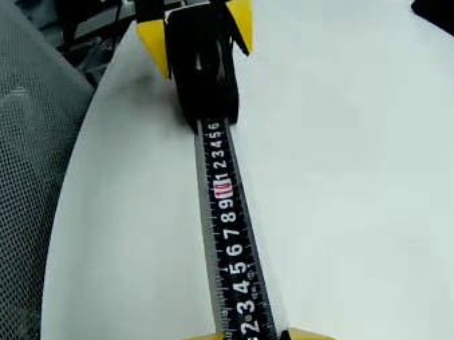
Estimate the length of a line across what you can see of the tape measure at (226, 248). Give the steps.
True span: about 2.4 cm
Edge pixels: (208, 253), (254, 242)
Apparent span = sqrt((254 - 208)^2 + (253 - 242)^2) = 47 px
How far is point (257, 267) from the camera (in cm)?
13.9
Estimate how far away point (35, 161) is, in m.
0.197
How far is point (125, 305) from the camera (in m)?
0.138
